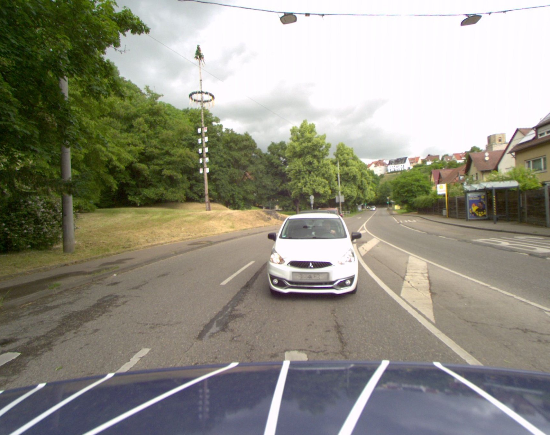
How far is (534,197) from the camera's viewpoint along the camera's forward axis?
15.5m

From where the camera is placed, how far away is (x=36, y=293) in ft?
21.5

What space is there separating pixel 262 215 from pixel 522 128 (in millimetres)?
37010

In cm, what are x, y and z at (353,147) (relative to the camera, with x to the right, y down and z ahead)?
(1893, -1680, 6914)

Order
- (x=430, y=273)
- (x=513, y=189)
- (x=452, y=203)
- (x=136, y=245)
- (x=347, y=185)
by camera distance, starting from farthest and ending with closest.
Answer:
(x=347, y=185)
(x=452, y=203)
(x=513, y=189)
(x=136, y=245)
(x=430, y=273)

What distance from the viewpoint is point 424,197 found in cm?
4067

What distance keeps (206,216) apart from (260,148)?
39.5m

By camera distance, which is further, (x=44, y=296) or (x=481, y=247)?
(x=481, y=247)

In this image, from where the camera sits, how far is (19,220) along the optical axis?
1078cm

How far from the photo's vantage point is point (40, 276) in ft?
27.0

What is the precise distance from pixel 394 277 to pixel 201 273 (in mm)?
5024

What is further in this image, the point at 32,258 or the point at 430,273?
the point at 32,258

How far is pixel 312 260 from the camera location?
4937mm

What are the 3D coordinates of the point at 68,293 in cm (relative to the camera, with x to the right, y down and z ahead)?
(-437, 162, 643)

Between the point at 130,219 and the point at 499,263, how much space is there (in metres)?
22.3

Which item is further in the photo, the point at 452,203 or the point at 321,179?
the point at 321,179

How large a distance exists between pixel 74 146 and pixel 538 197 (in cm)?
2058

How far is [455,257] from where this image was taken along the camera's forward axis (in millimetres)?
9210

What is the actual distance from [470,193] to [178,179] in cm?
3479

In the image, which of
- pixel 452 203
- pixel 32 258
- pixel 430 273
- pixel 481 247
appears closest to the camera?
pixel 430 273

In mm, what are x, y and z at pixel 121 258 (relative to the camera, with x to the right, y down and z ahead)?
(-5558, 1493, 10908)

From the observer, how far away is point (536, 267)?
7548mm

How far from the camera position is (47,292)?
6434 millimetres
